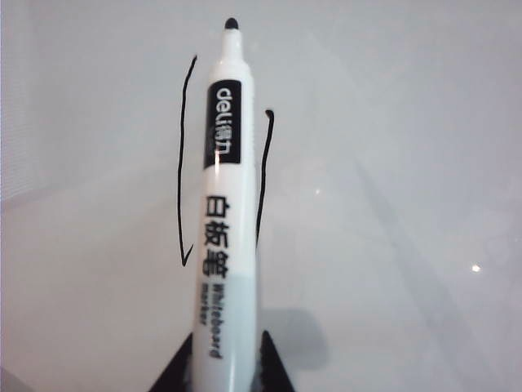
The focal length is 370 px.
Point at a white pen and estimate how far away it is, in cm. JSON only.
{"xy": [225, 326], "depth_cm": 8.2}
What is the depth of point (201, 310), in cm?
8.3
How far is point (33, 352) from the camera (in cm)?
39.4
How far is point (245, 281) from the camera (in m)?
0.09
